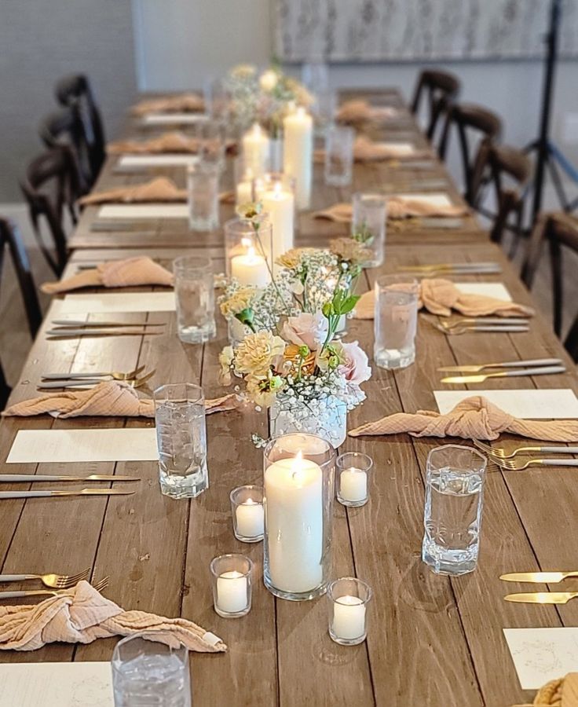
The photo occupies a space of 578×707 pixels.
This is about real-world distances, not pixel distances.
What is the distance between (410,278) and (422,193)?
3.55ft

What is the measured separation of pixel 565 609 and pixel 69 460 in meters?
0.78

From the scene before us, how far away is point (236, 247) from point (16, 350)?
1.94 meters

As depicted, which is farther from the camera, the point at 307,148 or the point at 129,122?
the point at 129,122

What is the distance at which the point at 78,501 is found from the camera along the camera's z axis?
1497mm

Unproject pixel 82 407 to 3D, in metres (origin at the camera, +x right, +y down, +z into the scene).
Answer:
(-0.35, 0.09, 1.72)

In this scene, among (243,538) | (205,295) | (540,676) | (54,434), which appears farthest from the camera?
(205,295)

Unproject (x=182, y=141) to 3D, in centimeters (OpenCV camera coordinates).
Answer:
(-37, -73, 350)

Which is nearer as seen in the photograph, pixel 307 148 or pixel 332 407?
pixel 332 407

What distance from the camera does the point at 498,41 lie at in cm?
500

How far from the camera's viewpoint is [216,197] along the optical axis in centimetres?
268

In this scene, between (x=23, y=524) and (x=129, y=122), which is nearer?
(x=23, y=524)

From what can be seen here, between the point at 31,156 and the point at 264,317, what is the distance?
3.94 meters

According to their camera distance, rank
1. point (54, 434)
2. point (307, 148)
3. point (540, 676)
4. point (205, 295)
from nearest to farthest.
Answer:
point (540, 676) → point (54, 434) → point (205, 295) → point (307, 148)

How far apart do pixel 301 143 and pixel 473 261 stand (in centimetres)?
68

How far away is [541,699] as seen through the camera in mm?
1120

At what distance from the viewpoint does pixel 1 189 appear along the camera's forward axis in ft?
17.1

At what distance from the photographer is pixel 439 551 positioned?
1336 mm

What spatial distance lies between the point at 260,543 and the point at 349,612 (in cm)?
23

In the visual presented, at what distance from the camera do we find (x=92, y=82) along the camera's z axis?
5.00 metres

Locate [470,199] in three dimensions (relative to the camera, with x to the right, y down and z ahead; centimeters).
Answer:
(63, -53, 353)

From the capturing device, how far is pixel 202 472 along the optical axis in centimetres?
151

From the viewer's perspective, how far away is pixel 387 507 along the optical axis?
147cm
